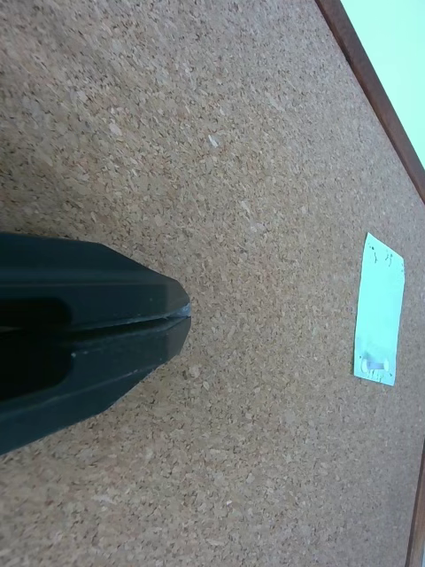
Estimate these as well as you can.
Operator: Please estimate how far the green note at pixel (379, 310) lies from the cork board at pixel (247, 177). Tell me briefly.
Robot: Roughly 113 mm.
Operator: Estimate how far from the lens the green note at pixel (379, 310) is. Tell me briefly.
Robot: Somewhere near 189 mm.
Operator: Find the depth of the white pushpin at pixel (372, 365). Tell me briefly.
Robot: Approximately 181 mm.
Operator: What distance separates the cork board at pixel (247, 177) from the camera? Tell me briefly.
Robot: The depth is 129 mm.
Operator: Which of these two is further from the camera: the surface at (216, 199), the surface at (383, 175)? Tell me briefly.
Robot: The surface at (383, 175), I'd say.
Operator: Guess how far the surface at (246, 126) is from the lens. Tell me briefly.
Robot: Roughly 130 mm.
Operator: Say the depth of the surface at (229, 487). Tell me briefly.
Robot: I'd say 117 mm.
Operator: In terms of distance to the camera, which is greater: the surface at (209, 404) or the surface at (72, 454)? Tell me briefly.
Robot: It's the surface at (209, 404).
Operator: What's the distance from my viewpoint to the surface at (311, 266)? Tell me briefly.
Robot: Close to 151 mm.
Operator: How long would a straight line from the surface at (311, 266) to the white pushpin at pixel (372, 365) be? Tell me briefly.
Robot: roughly 71 mm
